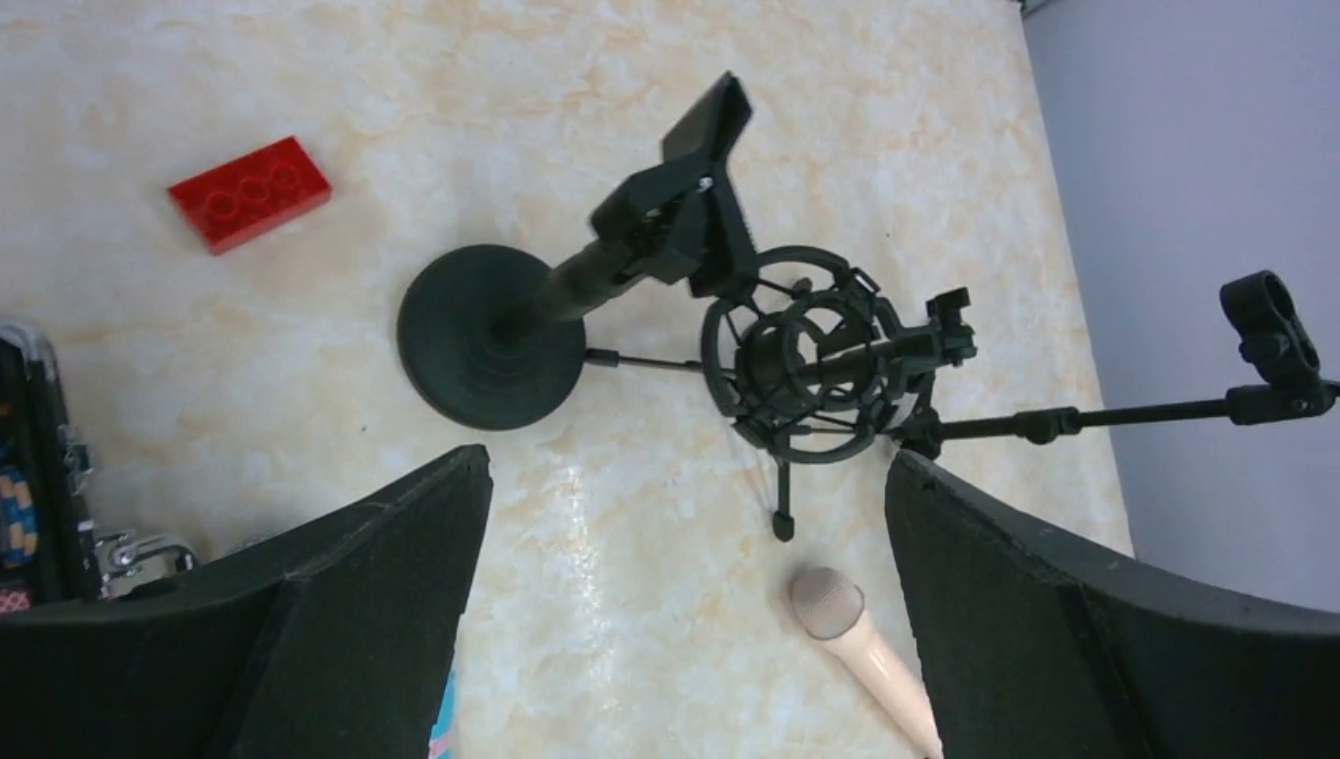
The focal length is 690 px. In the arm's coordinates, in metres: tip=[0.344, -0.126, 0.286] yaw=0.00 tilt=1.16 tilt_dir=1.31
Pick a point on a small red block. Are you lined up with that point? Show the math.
Small red block: at (253, 193)
Going straight down, the gripper lands at: (430, 505)
Gap right in the picture ≈ -0.102 m
Gap up in the picture ≈ 0.147 m
Picture right, in the arm's axes = (cos(yaw), sin(yaw)) = (cos(0.00), sin(0.00)) = (1.000, 0.000)
Picture up, in the arm's axes = (-sin(yaw), cos(yaw)) = (0.000, 1.000)
Move = gap right × picture right + gap up × picture up = -0.102 × (1.000, 0.000) + 0.147 × (0.000, 1.000) = (-0.102, 0.147) m
Target = tip + move = (0.344, -0.126) + (-0.102, 0.147) = (0.242, 0.021) m
Distance to move = √((-0.102)² + 0.147²) = 0.179 m
Lined up (within 0.02 m)? 0.179 ≥ 0.02, so no
